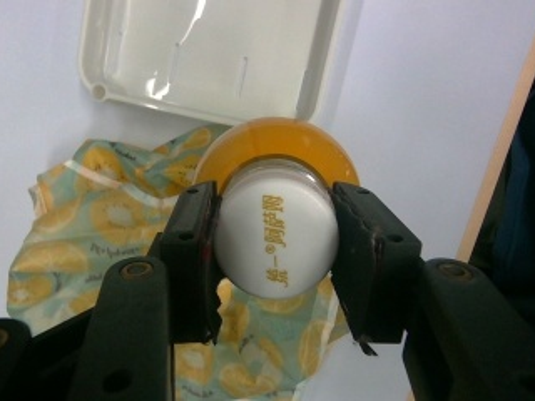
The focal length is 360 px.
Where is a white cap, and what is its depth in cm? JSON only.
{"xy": [276, 239], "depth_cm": 9.1}
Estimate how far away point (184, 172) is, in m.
0.279
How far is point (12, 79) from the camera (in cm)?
35.5
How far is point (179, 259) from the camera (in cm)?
7.7
